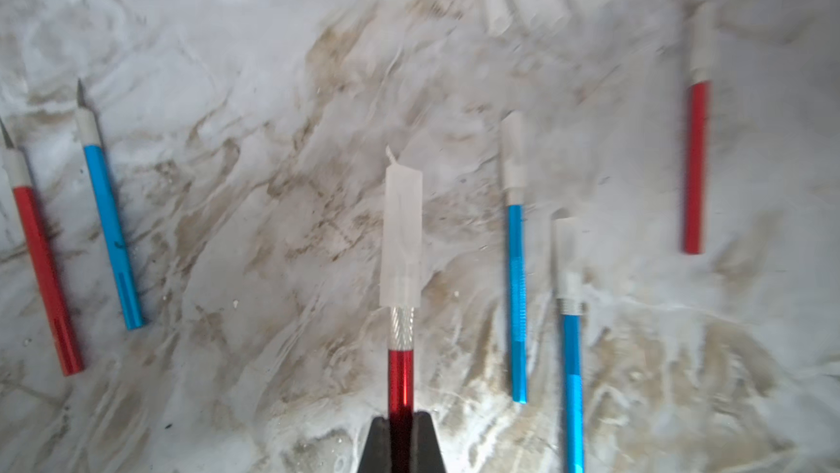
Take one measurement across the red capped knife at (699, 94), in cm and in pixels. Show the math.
True size ≈ 15.5 cm
Edge pixels: (694, 254), (703, 3)
Apparent size = sqrt((703 - 694)^2 + (254 - 3)^2) = 251 px
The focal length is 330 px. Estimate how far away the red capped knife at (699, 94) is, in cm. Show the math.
Distance = focal length * true size / apparent size = 330 * 15.5 / 251 = 20.4 cm
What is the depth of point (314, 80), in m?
0.19
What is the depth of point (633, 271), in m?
0.18
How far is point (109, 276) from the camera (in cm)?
16.8
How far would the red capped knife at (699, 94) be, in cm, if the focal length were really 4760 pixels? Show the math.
Distance = focal length * true size / apparent size = 4760 * 15.5 / 251 = 293.9 cm
